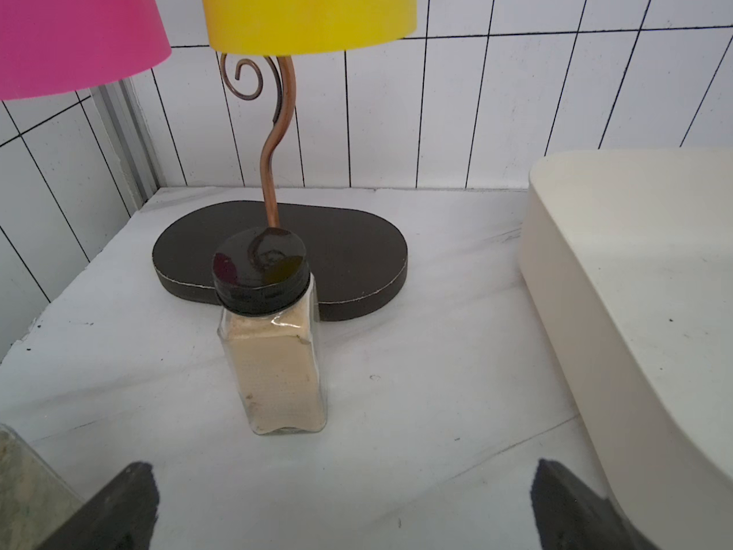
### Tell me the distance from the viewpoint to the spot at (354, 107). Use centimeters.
40.3cm

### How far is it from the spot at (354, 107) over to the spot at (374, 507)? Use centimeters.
34.2cm

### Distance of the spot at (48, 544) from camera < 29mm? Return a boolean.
False

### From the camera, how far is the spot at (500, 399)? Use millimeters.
231mm

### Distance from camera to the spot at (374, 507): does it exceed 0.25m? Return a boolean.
False

